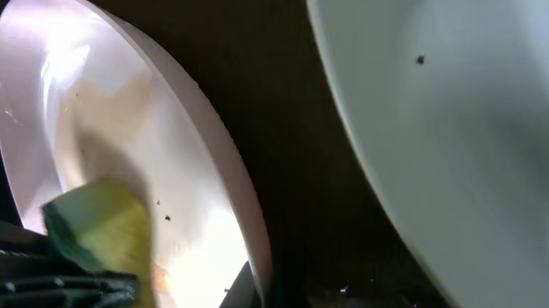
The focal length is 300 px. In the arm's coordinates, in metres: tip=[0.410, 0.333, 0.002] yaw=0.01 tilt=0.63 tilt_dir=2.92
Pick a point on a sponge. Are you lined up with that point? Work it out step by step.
Sponge: at (101, 231)
Where the gripper would land if it went straight down: (282, 261)
Error right in the image ≈ -0.079 m
Error up in the image ≈ -0.004 m
Image right, in the arm's axes = (cos(yaw), sin(yaw)) = (cos(0.01), sin(0.01)) = (1.000, 0.010)
Image up, in the arm's axes = (-sin(yaw), cos(yaw)) = (-0.010, 1.000)
Move = error right × image right + error up × image up = -0.079 × (1.000, 0.010) + (-0.004) × (-0.010, 1.000) = (-0.079, -0.005) m
New position = tip + move = (0.410, 0.333) + (-0.079, -0.005) = (0.331, 0.328) m
Distance to move = √((-0.079)² + (-0.005)²) = 0.079 m
Lined up (within 0.02 m)? 0.079 ≥ 0.02, so no
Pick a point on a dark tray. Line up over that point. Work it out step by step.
Dark tray: at (295, 139)
Where the gripper would land if it went straight down: (282, 261)
Error right in the image ≈ 0.003 m
Error up in the image ≈ 0.043 m
Image right, in the arm's axes = (cos(yaw), sin(yaw)) = (cos(0.01), sin(0.01)) = (1.000, 0.010)
Image up, in the arm's axes = (-sin(yaw), cos(yaw)) = (-0.010, 1.000)
Move = error right × image right + error up × image up = 0.003 × (1.000, 0.010) + 0.043 × (-0.010, 1.000) = (0.003, 0.043) m
New position = tip + move = (0.410, 0.333) + (0.003, 0.043) = (0.413, 0.376) m
Distance to move = √(0.003² + 0.043²) = 0.043 m
Lined up before moving (within 0.02 m)? 0.043 ≥ 0.02, so no
